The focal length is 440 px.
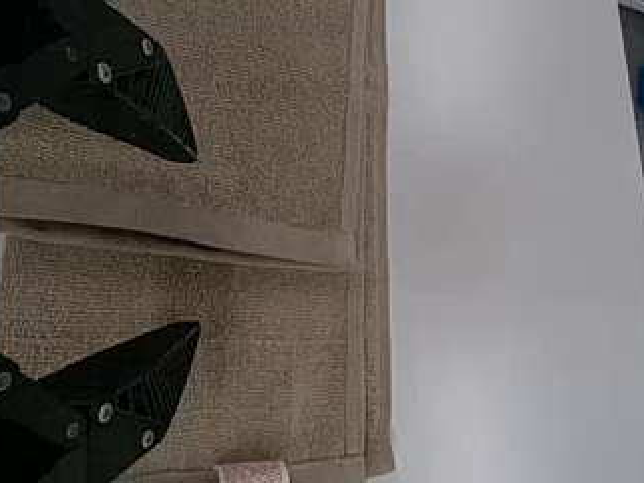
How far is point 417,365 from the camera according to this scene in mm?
242

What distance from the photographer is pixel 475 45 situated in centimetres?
29.5

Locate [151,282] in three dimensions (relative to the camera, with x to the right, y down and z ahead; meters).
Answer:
(-0.074, 0.018, 0.199)

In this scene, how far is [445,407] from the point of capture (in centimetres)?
24.3

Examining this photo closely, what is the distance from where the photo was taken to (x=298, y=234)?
0.22 meters

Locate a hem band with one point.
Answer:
(176, 228)

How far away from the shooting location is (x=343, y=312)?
0.737ft

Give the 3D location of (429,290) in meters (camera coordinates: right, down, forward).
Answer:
(0.063, 0.029, 0.252)

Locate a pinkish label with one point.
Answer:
(254, 473)

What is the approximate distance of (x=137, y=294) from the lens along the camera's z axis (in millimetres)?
196

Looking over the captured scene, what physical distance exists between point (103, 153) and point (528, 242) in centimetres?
25.1

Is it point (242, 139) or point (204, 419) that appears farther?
point (242, 139)

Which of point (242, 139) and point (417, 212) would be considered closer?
point (242, 139)

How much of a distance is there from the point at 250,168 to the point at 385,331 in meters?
0.11

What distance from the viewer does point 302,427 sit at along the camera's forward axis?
207 millimetres

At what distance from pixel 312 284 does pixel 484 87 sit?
18.6cm

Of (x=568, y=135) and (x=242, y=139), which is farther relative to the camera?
(x=568, y=135)

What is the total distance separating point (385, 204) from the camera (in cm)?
24.6
